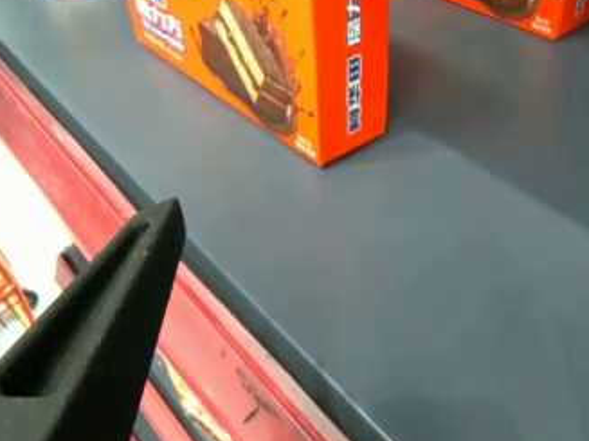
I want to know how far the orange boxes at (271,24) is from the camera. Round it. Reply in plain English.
Roughly 26 cm.
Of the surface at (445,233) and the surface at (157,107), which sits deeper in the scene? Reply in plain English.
The surface at (157,107) is the farther one.
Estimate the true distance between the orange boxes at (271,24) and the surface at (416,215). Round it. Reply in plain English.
About 10 cm apart.
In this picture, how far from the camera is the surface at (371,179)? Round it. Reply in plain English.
The depth is 27 cm.
